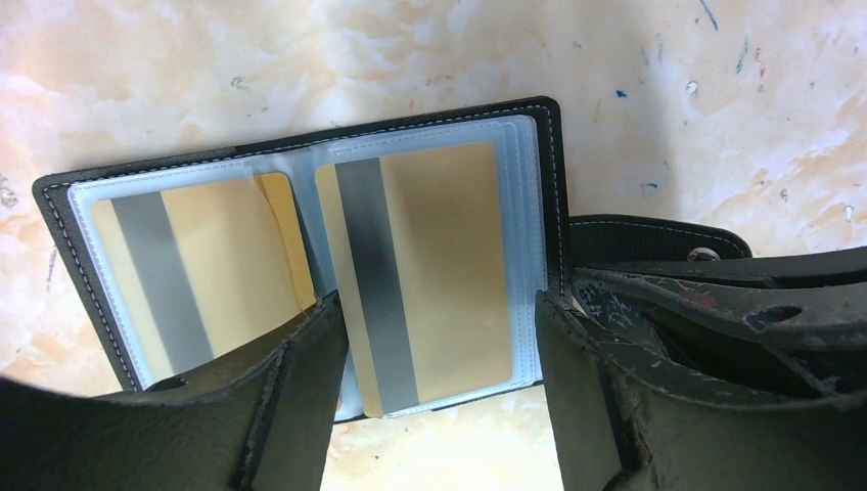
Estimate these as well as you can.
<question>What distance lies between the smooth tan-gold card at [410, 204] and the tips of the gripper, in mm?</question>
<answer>Approximately 36 millimetres.</answer>
